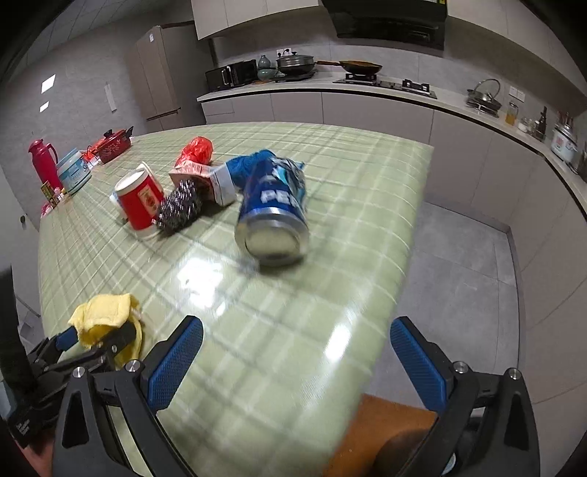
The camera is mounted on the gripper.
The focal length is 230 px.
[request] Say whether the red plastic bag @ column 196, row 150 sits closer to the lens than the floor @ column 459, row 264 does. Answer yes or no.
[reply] yes
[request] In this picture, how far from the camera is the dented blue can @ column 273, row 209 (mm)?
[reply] 164
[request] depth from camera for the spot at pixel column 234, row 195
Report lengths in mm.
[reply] 269
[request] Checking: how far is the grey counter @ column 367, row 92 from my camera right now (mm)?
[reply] 1110
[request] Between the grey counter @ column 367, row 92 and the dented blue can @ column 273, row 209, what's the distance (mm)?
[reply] 1443
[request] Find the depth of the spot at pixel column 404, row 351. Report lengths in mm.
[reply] 90
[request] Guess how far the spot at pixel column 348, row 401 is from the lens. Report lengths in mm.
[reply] 126
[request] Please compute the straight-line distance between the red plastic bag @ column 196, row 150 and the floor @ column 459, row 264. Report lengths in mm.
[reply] 1416
